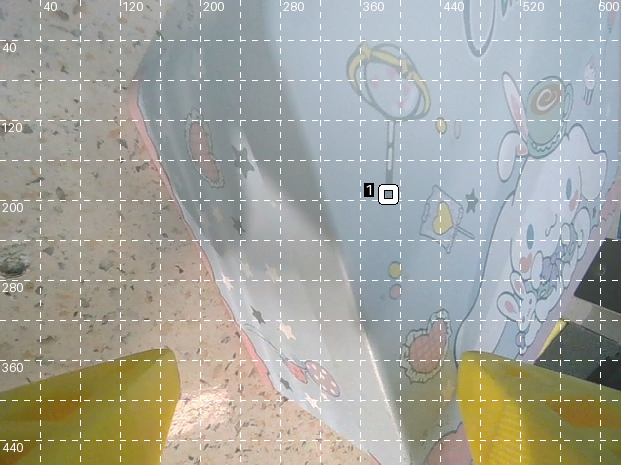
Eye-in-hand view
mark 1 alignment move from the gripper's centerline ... 13 mm right, 48 mm up
